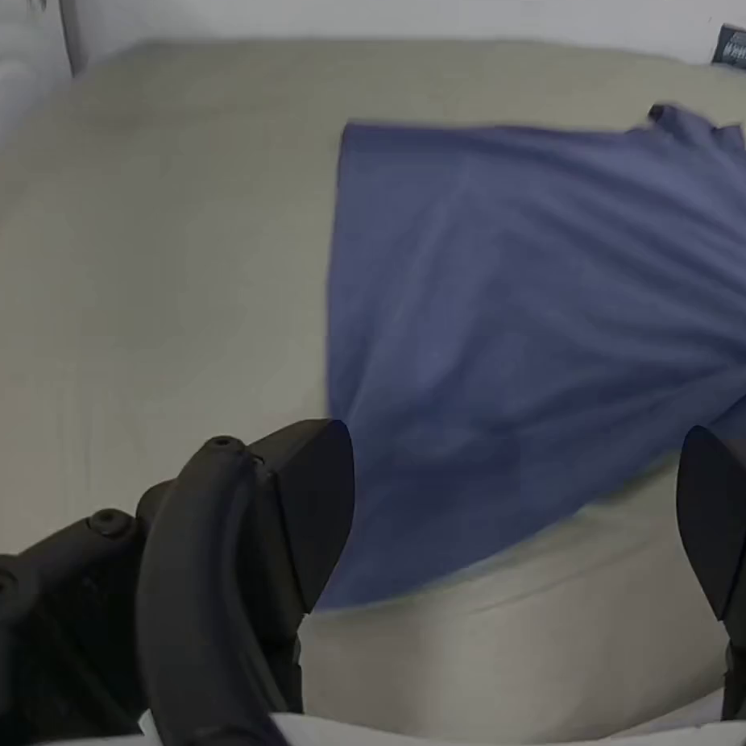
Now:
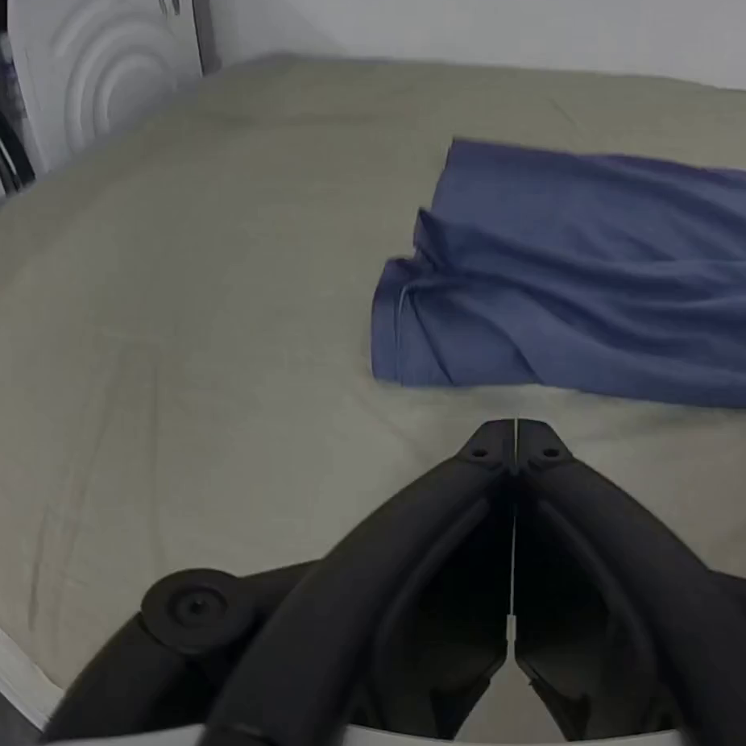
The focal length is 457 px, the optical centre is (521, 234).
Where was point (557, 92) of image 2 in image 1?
[430, 62]
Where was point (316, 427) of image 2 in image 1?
[286, 407]
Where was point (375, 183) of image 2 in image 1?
[278, 174]
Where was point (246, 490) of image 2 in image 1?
hidden
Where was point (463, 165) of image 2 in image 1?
[364, 150]
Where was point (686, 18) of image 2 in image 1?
out of view
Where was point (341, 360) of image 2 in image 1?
[291, 345]
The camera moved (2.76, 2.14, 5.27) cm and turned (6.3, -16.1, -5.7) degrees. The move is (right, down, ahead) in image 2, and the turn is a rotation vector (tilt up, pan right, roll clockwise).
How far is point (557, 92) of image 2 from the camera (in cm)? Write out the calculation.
In image 1: (430, 62)
Lens distortion: too large to triangulate
Depth ≈ 78.9 cm
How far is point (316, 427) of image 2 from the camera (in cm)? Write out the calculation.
In image 1: (286, 407)
Lens distortion: too large to triangulate
Depth ≈ 22.7 cm
